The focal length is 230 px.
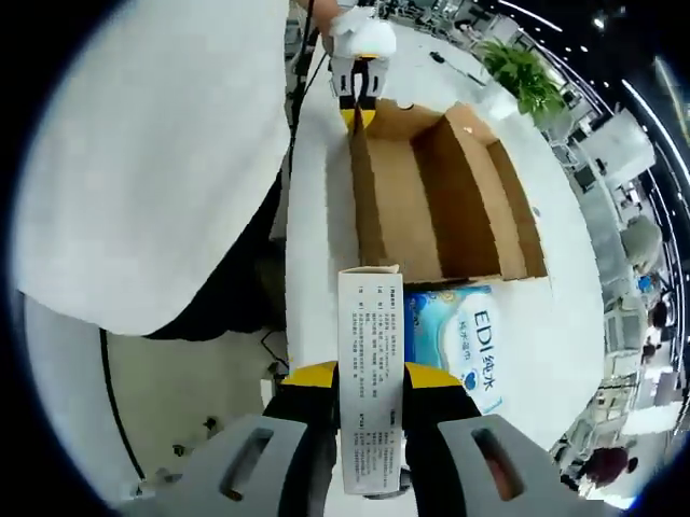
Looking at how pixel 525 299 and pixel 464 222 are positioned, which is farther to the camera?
pixel 525 299

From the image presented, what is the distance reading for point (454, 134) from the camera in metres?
0.303

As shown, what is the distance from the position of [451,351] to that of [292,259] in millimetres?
205

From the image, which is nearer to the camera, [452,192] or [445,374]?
[445,374]

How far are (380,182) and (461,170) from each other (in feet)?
0.421

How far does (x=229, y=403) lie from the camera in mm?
724

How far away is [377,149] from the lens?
0.358 meters

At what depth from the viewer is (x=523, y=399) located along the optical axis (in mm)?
315

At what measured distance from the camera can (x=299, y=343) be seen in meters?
0.246

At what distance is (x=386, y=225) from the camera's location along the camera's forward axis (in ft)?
1.042

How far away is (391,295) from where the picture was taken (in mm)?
94

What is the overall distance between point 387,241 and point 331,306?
0.116 meters

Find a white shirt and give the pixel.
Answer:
(151, 163)

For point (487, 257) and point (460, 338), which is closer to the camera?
point (460, 338)

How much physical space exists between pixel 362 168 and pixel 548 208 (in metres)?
0.634

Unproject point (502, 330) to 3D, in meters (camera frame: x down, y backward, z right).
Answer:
(0.117, -0.336, 0.249)

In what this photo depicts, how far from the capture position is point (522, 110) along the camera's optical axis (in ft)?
1.614

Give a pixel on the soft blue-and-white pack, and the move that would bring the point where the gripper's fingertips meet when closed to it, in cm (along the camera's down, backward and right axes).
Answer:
(465, 334), offset (0.3, -4.2, 7.5)

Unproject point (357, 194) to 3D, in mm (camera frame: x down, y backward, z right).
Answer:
(-95, -302, -6)

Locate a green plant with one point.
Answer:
(522, 69)
